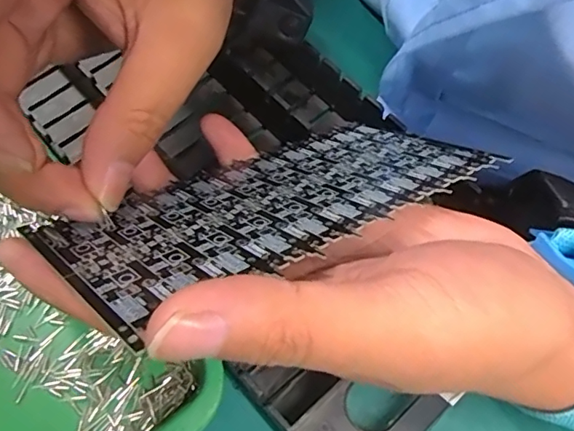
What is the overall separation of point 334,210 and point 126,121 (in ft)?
0.24

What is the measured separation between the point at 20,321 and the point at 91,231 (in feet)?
0.31

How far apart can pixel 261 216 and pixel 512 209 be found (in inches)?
4.58

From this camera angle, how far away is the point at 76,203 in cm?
16.0

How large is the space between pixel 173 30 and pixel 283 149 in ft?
0.27

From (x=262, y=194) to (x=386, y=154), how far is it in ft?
0.21

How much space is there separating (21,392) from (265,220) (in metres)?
0.14

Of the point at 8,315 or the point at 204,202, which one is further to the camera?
the point at 8,315

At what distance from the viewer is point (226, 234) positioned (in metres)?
0.16

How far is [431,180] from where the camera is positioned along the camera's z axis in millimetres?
197

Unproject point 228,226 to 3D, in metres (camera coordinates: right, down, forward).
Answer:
(-0.019, 0.004, 0.169)

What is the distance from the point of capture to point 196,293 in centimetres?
11.2

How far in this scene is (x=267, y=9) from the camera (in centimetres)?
23.8

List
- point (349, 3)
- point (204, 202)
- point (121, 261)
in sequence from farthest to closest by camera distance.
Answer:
point (349, 3), point (204, 202), point (121, 261)

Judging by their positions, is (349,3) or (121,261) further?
(349,3)

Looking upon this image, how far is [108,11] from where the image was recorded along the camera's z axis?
0.517 ft

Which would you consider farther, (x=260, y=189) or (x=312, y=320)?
(x=260, y=189)

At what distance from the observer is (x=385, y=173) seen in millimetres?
204

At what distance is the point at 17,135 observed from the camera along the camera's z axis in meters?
0.13

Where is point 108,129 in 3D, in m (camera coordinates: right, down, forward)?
(-0.056, -0.027, 0.162)

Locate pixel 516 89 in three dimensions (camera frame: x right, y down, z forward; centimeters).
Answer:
(9.3, -5.1, 21.9)

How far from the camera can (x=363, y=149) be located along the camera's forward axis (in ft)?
0.76

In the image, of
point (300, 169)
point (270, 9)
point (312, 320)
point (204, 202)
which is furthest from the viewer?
point (270, 9)
